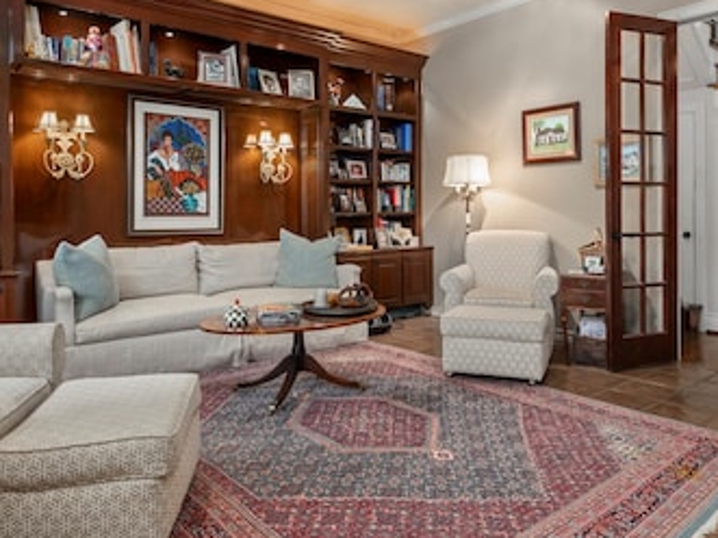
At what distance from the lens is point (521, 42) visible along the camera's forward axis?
4.78 m

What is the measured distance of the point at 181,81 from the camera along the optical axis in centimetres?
429

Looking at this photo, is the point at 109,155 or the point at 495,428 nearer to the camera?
the point at 495,428

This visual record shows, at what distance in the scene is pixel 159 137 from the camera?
4588mm

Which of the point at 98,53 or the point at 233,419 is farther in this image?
the point at 98,53

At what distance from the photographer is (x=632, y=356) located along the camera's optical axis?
3.81m

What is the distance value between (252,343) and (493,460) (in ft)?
7.29

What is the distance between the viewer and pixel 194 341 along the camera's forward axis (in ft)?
13.0

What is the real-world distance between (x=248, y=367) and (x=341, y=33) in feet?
10.1

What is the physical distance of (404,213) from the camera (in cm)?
590

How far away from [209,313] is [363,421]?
1.51m

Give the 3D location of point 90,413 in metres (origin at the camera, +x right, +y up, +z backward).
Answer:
(-0.88, -0.46, -1.99)

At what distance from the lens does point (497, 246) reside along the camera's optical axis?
4.45m

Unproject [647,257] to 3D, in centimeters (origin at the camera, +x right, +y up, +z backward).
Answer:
(202, 10, -394)

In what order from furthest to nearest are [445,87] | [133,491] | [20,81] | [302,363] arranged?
[445,87], [20,81], [302,363], [133,491]

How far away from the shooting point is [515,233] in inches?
176

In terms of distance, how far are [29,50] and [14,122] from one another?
0.56 metres

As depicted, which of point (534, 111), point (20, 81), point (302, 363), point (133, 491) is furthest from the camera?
point (534, 111)

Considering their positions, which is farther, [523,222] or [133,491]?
[523,222]

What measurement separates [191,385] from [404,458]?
0.95m

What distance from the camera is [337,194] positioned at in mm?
5545

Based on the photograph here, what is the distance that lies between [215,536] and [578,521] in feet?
4.00

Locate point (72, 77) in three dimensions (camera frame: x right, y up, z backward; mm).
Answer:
(-2016, 1374, -4001)
